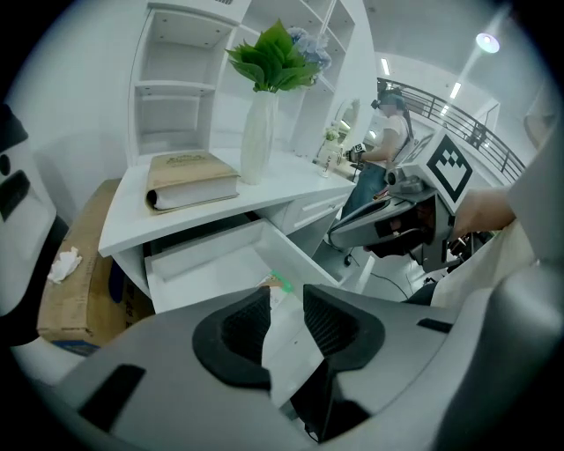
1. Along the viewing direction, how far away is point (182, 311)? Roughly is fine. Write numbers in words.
fifty-one millimetres
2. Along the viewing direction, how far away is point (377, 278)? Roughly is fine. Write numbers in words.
one thousand two hundred seventy-five millimetres
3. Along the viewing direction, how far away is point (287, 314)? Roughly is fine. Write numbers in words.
two hundred eighty millimetres
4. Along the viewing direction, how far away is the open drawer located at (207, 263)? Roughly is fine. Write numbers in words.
three hundred twenty-six millimetres
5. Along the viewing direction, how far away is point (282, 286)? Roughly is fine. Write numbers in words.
three hundred fifteen millimetres
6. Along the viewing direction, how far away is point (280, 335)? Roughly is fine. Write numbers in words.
two hundred forty-one millimetres
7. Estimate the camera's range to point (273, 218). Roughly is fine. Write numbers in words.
four hundred twenty-six millimetres
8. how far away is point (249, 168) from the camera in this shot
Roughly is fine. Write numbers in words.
two hundred ninety millimetres
